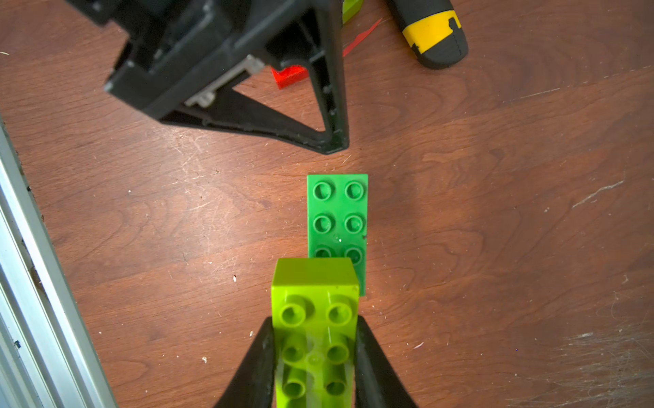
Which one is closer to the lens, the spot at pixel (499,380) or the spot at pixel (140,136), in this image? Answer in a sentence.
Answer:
That would be the spot at pixel (140,136).
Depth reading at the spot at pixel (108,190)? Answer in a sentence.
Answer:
I'd say 21 cm.
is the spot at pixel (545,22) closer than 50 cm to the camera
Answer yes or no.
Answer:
yes
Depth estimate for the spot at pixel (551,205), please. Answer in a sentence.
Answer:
That's 22 cm.
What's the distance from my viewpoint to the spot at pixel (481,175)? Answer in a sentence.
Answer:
The depth is 22 cm.
